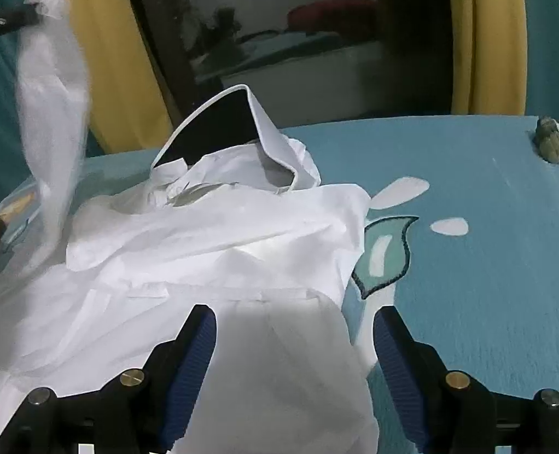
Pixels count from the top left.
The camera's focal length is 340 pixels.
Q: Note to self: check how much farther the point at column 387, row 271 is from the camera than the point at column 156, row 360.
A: 15.6 centimeters
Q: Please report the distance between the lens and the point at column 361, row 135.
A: 41.4 centimeters
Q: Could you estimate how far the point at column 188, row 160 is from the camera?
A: 46.0 centimeters
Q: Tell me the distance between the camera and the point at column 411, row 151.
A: 35.8 centimeters
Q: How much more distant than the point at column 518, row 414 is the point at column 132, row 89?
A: 49.2 centimeters
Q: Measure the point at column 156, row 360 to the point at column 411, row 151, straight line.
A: 35.1 centimeters
